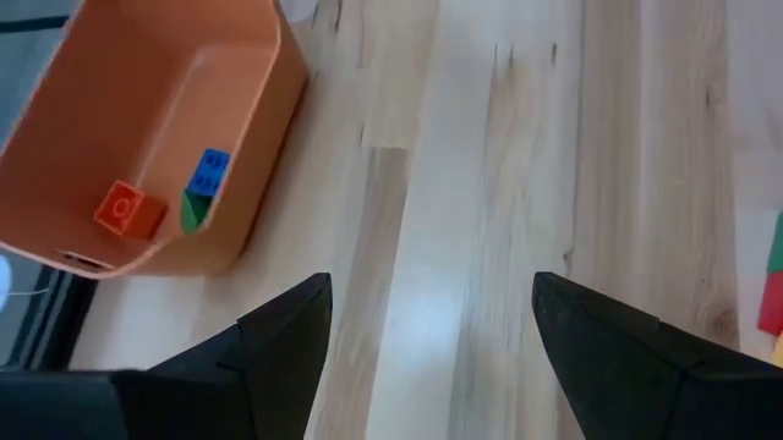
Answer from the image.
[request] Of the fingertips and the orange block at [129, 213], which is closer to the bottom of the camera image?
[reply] the fingertips
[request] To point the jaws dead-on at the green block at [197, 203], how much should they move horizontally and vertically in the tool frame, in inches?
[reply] left 5.5 in, down 0.8 in
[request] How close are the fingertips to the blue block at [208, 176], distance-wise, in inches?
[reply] 8.4 in
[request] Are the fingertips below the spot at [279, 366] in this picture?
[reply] no
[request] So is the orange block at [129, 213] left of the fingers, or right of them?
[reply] left
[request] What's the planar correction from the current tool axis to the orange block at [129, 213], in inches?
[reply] left 7.8 in, down 1.3 in
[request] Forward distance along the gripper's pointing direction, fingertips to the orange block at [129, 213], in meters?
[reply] 0.164 m
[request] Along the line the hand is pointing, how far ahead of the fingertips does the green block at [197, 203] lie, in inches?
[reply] 5.9 in
